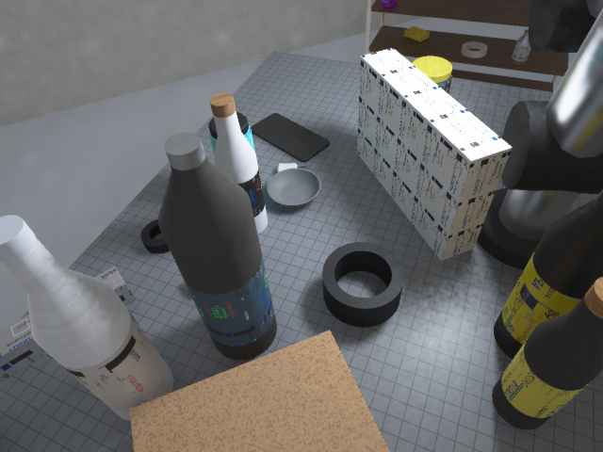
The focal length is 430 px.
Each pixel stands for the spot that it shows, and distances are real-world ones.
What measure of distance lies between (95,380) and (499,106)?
2.820ft

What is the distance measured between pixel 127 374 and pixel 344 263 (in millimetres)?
307

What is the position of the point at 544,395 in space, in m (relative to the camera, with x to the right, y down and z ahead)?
(0.231, 0.162, 0.409)

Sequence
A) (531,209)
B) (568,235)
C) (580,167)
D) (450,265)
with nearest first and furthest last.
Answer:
(568,235), (580,167), (531,209), (450,265)

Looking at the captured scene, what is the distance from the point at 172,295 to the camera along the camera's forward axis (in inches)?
24.53

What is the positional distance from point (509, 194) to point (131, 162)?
2.066 meters

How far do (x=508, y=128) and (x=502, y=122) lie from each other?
1.019ft

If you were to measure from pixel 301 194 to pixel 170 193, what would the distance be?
1.274 ft

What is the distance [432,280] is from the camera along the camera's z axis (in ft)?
2.009

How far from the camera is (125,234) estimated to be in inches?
27.88

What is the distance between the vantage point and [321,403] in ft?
1.476

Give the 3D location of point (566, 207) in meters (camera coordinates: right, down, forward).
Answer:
(0.343, -0.024, 0.555)

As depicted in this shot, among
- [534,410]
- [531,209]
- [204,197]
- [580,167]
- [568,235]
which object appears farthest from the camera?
[531,209]

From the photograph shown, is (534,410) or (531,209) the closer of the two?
(534,410)

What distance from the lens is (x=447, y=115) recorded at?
0.551m

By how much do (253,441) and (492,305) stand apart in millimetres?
357

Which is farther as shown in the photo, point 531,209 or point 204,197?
point 531,209

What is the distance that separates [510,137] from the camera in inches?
21.98

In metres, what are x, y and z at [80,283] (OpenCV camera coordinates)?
(-0.190, 0.050, 0.369)

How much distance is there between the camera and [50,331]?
14.19 inches

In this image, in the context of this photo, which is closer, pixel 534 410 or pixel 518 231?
pixel 534 410

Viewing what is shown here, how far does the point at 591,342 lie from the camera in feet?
1.147

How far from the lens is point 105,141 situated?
2.404 m
